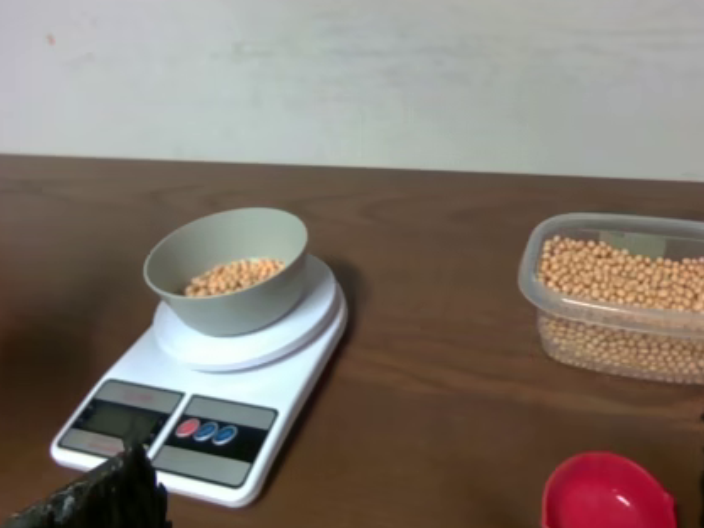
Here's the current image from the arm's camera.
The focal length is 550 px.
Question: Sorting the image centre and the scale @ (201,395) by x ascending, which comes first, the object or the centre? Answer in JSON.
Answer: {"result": "the object"}

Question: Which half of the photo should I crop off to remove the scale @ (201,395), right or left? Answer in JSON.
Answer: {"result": "left"}

